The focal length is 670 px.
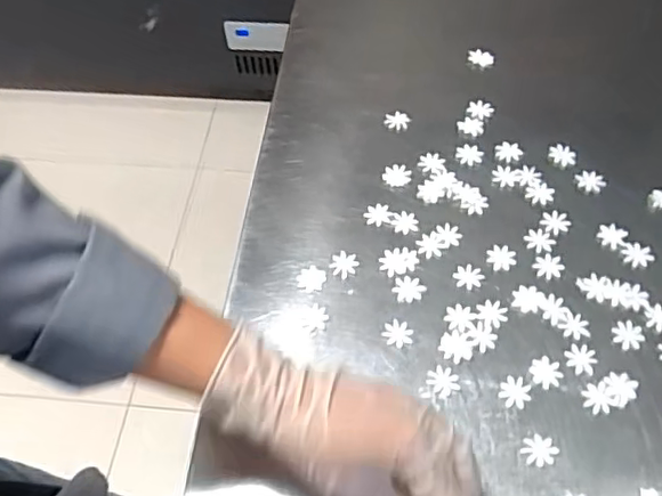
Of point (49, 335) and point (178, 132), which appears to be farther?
point (178, 132)

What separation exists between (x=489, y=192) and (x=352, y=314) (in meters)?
0.153

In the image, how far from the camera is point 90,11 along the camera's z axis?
4.904ft

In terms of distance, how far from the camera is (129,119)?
5.503ft

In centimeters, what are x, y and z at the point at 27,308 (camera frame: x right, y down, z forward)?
(-13.7, 2.7, 30.6)

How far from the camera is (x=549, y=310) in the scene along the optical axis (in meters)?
0.472

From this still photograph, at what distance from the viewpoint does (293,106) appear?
0.609m

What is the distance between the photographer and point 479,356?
456 mm

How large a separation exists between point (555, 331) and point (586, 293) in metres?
0.040

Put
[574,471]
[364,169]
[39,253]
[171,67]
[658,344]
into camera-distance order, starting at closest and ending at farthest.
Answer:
[39,253], [574,471], [658,344], [364,169], [171,67]

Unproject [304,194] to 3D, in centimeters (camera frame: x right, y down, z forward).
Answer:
(-2.1, -4.4, 54.9)

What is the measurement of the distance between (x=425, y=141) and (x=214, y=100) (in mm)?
1164

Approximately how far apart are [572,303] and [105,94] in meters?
1.462

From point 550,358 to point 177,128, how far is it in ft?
4.423

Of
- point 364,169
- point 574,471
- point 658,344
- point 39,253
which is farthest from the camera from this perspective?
point 364,169

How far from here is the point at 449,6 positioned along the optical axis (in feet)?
2.999

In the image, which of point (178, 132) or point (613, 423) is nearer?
point (613, 423)

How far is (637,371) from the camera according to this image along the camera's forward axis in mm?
443

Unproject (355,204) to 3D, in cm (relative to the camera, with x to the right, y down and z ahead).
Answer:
(2.0, -3.5, 53.7)

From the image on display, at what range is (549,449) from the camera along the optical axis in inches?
16.43

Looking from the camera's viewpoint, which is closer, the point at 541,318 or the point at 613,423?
the point at 613,423

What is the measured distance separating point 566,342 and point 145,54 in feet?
4.465

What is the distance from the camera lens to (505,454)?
1.373 feet
